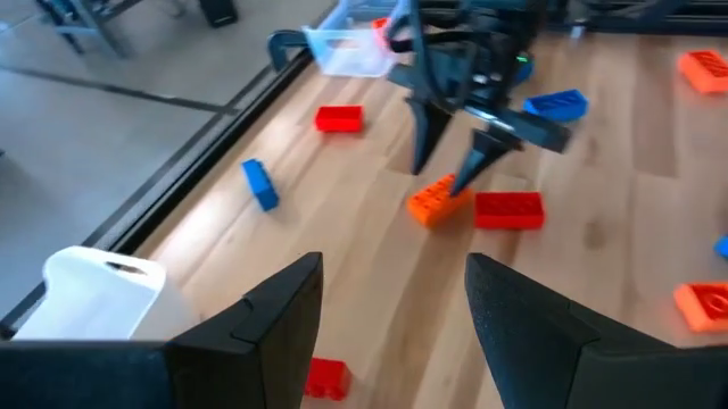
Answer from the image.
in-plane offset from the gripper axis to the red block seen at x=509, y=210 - right 0.13 m, down 0.07 m
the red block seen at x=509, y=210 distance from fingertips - 0.29 m
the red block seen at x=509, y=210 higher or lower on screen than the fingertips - higher
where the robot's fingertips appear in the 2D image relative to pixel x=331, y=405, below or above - above
